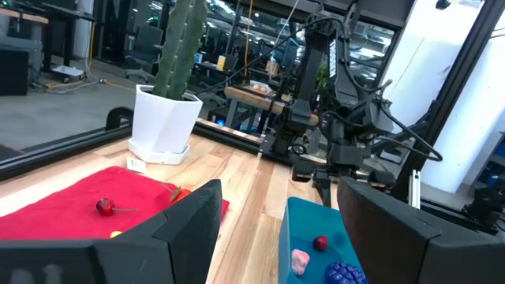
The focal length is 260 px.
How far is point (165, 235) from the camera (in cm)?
6.1
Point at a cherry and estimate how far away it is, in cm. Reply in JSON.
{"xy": [319, 244], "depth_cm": 41.8}
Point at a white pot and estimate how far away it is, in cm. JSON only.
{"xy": [166, 117], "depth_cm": 50.3}
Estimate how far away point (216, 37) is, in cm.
460.1
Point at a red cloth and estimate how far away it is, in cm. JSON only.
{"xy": [64, 217], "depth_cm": 32.4}
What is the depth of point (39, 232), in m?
0.292
